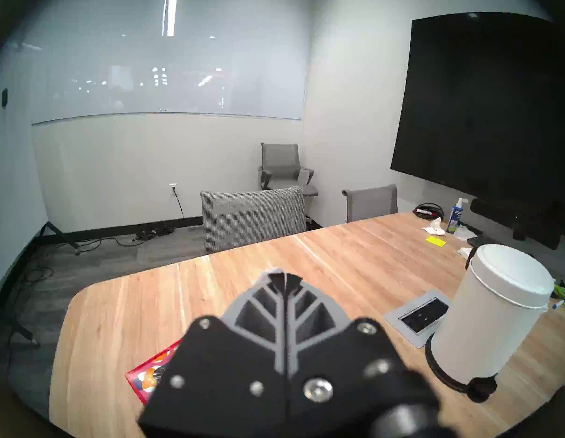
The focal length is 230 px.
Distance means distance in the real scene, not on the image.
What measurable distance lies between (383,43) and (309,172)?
4.406 feet

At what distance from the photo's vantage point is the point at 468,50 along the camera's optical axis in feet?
2.826

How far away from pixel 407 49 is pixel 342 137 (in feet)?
2.852

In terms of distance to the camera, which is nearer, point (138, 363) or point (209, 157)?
point (138, 363)

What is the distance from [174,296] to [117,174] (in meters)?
2.031

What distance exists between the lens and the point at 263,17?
6.442ft

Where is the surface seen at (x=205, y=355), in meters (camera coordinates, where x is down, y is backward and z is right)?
(0.042, -0.065, -0.024)

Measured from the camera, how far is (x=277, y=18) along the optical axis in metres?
2.021

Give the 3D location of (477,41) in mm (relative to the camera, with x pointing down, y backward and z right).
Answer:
(-870, -798, 949)

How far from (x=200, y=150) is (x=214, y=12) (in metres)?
1.317

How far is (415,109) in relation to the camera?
1234 mm

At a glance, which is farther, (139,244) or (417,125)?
(139,244)

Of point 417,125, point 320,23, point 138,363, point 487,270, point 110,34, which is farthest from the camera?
point 320,23

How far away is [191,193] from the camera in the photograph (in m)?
2.402

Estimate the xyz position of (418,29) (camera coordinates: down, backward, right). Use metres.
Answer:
(-1.110, -1.075, 0.795)

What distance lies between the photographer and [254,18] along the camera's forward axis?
193.6 cm

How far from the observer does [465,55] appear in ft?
2.909

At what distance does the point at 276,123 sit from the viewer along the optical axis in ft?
8.158

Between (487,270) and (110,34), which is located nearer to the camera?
(487,270)

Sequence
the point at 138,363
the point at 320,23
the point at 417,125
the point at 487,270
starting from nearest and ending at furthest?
1. the point at 487,270
2. the point at 138,363
3. the point at 417,125
4. the point at 320,23

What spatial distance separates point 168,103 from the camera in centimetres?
197.1

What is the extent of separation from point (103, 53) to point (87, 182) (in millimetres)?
1185

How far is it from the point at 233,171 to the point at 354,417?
8.456 feet
